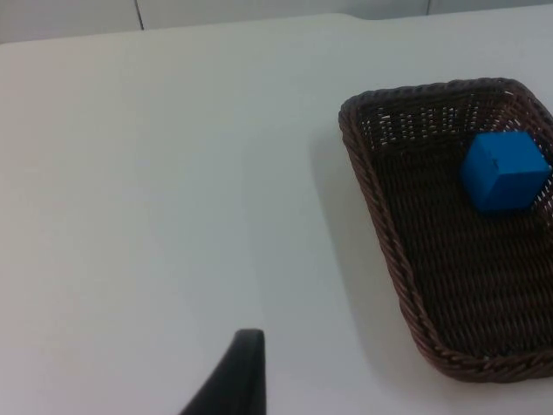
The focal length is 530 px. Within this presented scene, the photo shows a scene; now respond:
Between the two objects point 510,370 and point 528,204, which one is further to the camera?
point 528,204

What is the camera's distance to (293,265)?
1.551 ft

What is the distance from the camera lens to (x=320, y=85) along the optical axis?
2.108 feet

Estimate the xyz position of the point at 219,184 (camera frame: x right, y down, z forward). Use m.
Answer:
(-0.058, -0.023, 0.539)

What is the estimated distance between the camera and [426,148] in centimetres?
55.1

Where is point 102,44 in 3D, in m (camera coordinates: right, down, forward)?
(-0.227, -0.212, 0.708)

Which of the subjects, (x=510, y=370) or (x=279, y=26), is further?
(x=279, y=26)

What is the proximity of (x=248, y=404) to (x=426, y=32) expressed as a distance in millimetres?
680

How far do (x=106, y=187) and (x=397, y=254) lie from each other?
0.30 meters

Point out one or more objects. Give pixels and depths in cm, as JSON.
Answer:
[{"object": "dark brown woven wicker basket", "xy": [380, 218], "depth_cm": 42.1}]

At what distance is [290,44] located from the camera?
701 millimetres

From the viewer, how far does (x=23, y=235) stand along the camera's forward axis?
50.0 centimetres

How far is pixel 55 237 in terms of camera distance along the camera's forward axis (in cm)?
49.8

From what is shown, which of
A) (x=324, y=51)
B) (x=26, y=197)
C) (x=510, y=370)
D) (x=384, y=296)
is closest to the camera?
(x=510, y=370)

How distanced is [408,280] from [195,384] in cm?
17.7

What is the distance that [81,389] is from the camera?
403 millimetres

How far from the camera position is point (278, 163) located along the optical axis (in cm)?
55.6

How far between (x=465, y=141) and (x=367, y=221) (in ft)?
0.47
